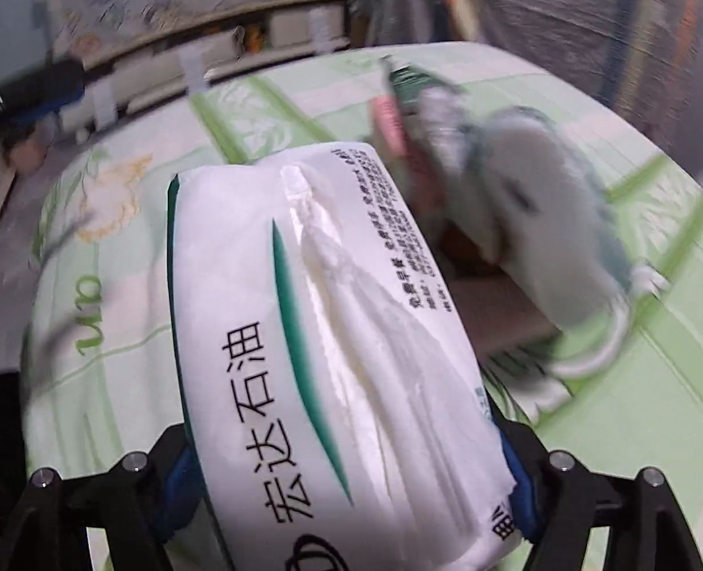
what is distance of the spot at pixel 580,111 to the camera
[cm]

35.1

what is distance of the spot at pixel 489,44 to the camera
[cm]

115.6

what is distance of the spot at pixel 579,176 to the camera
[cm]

10.1

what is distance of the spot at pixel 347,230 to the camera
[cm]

9.8

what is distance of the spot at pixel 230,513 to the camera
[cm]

6.2

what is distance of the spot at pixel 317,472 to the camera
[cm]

6.5

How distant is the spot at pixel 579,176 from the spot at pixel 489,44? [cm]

153.0

